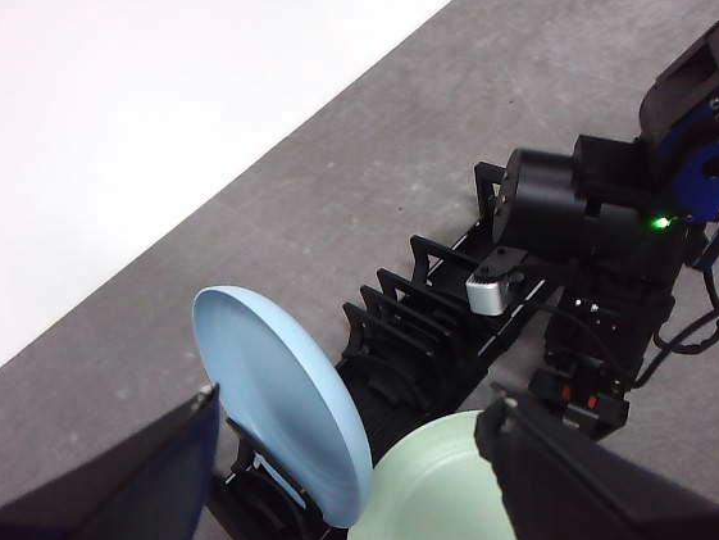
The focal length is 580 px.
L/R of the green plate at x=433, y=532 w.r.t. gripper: Right
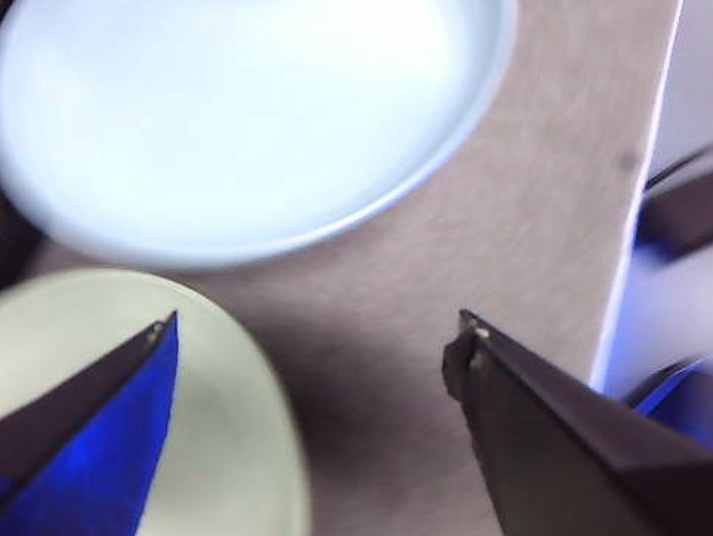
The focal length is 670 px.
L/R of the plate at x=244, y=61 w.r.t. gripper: Left
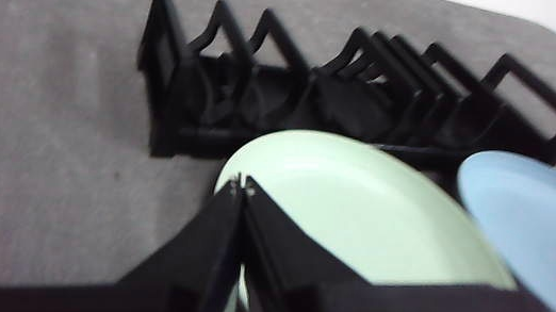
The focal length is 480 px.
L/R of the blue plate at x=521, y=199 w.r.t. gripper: Right
